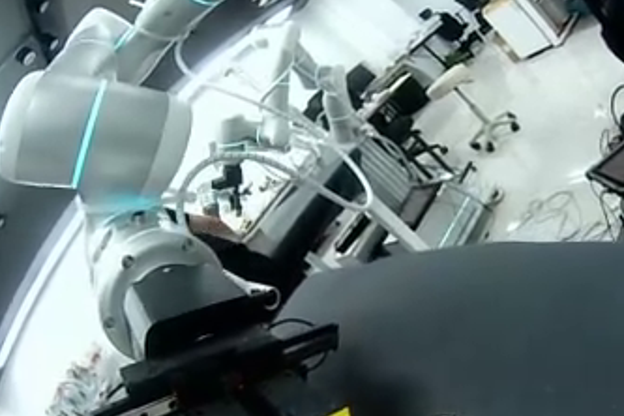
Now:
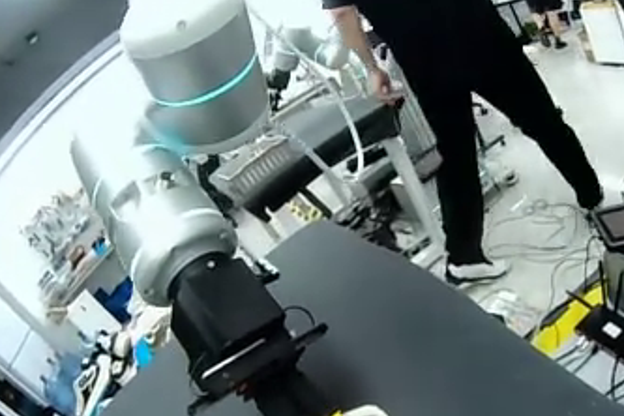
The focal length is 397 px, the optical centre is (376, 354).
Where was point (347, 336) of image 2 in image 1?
[373, 363]
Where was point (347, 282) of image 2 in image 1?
[354, 308]
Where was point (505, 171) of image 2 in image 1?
[487, 190]
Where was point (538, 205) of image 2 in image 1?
[534, 206]
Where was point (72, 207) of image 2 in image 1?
[89, 376]
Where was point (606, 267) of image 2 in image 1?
out of view
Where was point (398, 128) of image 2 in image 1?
[367, 185]
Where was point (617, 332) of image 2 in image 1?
out of view
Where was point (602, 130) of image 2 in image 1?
[556, 114]
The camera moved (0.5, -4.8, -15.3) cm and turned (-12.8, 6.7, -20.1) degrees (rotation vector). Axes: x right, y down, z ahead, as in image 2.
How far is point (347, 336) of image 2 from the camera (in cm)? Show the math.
Same point in image 1: (373, 363)
Lens distortion: small
Corrected for the turn = (373, 363) rotated by (12.8, -6.7, 20.1) degrees = (339, 265)
Parallax in y = 265 - 336 = -71 px
Pixels from centre = 265 - 354 = -89 px
Depth = (focal length * move down - pixels from centre * move ahead) / parallax = (397 * (-4.8) - (-89) * (-15.3)) / (-71) = (-1905.6 - 1361.7) / (-71) = -3267.3 / (-71) = 46.0 cm
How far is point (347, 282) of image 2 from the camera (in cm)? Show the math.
Same point in image 1: (354, 308)
Lens distortion: small
Corrected for the turn = (354, 308) rotated by (12.8, -6.7, 20.1) degrees = (340, 201)
Parallax in y = 201 - 282 = -81 px
Pixels from centre = 201 - 354 = -153 px
Depth = (focal length * move down - pixels from centre * move ahead) / parallax = (397 * (-4.8) - (-153) * (-15.3)) / (-81) = (-1905.6 - 2340.9) / (-81) = -4246.5 / (-81) = 52.4 cm
